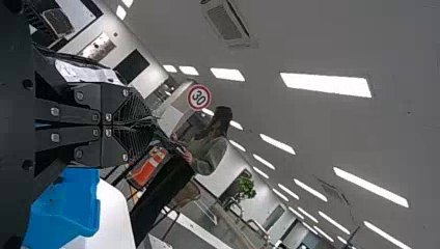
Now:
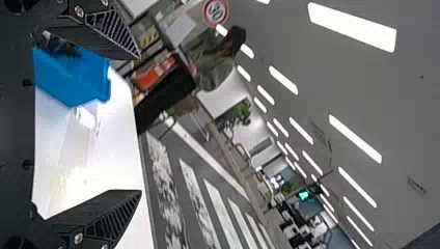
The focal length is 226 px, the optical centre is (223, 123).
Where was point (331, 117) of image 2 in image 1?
[336, 169]
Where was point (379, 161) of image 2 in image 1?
[406, 205]
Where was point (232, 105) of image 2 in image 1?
[233, 179]
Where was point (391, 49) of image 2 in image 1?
[368, 94]
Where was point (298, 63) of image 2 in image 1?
[286, 125]
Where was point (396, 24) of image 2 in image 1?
[364, 73]
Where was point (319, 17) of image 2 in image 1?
[293, 82]
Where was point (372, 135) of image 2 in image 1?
[385, 178]
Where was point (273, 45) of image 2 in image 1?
[258, 114]
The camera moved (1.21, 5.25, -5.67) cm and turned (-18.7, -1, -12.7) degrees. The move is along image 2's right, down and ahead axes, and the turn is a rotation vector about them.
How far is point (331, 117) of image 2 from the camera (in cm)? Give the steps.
Match in image 1: (336, 169)
Lens distortion: small
Corrected for the turn = (336, 169) rotated by (18.7, 1, 12.7) degrees = (333, 119)
Shift in x = 333 - 331 = 2 px, too small to triangulate
Depth ≈ 424.2 cm
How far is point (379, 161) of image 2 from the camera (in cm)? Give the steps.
Match in image 1: (406, 205)
Lens distortion: small
Corrected for the turn = (406, 205) rotated by (18.7, 1, 12.7) degrees = (383, 164)
Shift in x = 383 - 379 = 4 px, too small to triangulate
Depth ≈ 372.8 cm
